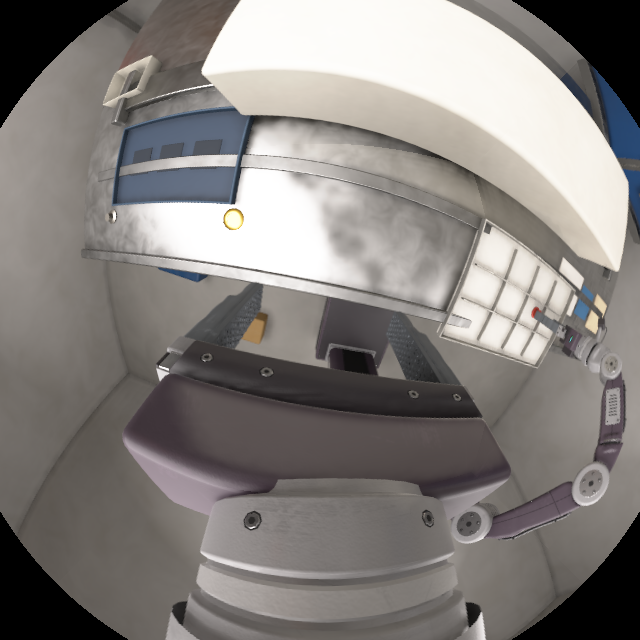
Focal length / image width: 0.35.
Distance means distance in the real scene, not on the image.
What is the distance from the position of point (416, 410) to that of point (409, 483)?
0.096 feet

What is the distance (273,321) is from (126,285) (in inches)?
52.23

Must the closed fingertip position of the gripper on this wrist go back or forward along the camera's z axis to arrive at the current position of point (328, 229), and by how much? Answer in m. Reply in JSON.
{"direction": "forward", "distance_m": 0.233}

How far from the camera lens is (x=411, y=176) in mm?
361

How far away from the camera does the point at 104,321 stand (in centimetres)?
136.7

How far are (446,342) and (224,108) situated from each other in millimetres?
1773

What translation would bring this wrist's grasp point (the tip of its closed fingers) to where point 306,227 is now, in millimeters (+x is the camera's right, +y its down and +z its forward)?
(-33, -174, 232)

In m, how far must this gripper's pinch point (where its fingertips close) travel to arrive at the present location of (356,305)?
0.970

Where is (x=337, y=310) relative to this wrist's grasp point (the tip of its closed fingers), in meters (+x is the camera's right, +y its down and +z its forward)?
(0.084, -0.040, 0.965)

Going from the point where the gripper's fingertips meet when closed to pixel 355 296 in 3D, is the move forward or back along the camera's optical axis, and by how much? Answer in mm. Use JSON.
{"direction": "forward", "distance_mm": 276}

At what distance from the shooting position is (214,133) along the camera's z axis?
31.6 centimetres

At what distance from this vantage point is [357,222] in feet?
1.346

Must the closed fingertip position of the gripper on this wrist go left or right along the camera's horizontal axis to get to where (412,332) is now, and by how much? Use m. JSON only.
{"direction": "right", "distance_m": 0.059}

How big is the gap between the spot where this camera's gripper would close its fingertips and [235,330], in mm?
84

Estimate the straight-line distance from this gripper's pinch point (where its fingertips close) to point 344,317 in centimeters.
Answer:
98.9

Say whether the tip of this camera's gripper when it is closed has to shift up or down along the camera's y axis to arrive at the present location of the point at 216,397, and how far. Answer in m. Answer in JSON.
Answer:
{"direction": "down", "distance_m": 0.029}

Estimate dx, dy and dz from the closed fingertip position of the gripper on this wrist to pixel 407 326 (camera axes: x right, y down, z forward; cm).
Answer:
(5.8, 1.3, -2.8)

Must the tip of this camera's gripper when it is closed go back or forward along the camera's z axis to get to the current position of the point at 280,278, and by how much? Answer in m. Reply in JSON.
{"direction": "forward", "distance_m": 0.263}

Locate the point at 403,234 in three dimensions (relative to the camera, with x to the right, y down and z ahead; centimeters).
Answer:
(17.1, -17.5, 41.6)

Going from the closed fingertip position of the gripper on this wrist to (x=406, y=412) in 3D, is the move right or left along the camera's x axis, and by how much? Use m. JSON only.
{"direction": "right", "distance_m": 0.021}
